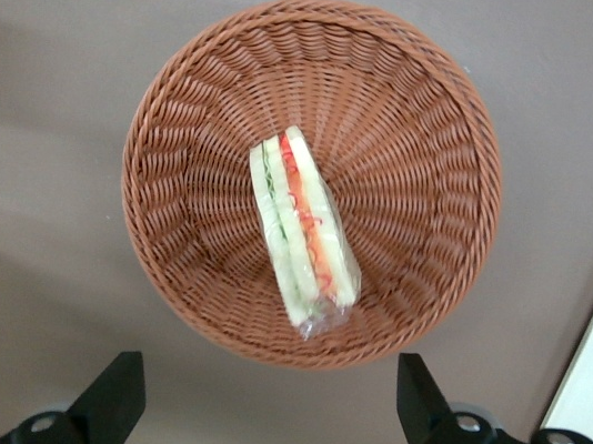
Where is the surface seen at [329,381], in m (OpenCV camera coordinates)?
(0.034, 0.163, 0.439)

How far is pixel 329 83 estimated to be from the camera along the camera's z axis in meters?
0.35

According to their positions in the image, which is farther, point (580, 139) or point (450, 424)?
point (580, 139)

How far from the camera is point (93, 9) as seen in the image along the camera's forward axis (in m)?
0.35

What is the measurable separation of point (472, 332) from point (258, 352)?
208 millimetres

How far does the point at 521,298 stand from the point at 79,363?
448 millimetres

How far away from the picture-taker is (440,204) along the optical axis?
36.3 cm

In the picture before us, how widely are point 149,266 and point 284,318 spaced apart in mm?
128

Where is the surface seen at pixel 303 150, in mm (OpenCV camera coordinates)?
(6, -54, 326)

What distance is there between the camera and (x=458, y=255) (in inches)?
13.53

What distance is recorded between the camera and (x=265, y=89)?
0.35 m

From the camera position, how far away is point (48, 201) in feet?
1.32

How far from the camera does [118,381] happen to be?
0.13 metres

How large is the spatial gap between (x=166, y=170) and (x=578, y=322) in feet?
1.33

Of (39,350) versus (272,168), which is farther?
(39,350)

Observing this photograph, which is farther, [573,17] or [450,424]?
[573,17]

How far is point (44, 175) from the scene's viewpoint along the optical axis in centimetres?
39.7

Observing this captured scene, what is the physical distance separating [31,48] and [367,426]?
47.7 cm

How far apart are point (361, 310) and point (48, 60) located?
1.137 feet

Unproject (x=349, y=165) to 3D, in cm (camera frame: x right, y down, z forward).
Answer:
(4.4, -4.7, 36.0)

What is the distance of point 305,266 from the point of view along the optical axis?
288mm

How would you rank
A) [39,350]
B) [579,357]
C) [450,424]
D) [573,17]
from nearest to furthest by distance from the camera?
[450,424]
[573,17]
[579,357]
[39,350]

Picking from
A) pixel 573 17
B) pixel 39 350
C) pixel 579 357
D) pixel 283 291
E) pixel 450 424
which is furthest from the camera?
pixel 39 350
